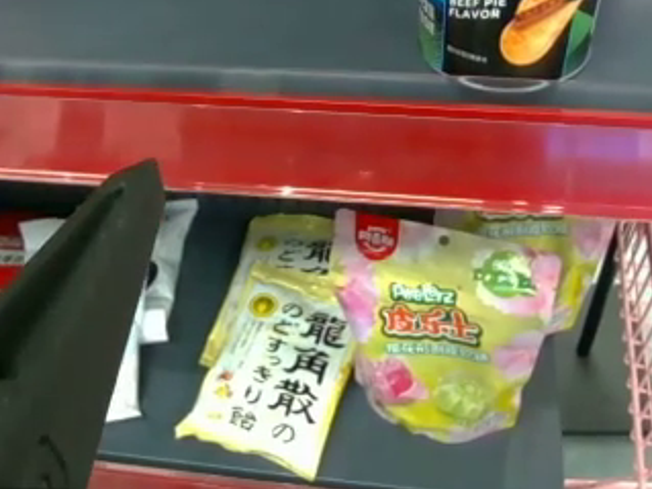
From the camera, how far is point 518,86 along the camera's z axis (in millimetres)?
230

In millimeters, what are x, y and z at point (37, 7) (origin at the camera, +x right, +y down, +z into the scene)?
(-127, -105, 301)

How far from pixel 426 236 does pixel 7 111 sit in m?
0.30

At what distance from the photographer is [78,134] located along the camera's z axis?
0.870 ft

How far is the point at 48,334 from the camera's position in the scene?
0.09 m

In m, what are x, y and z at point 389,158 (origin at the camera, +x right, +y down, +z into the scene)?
(0.024, -0.031, 0.246)

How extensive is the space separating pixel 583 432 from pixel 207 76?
1041 mm

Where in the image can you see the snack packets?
[409,350]

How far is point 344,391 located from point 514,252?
0.23 meters

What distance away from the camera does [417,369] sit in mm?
538

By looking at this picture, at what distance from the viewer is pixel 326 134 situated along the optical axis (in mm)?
246

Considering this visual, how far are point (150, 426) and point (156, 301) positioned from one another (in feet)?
0.39

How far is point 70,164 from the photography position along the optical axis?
271mm

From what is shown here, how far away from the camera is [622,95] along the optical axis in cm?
22.3

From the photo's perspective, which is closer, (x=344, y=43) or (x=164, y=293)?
(x=344, y=43)

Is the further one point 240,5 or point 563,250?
point 563,250

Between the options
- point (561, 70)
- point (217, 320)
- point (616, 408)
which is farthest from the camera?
point (616, 408)

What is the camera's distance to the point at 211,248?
0.74m
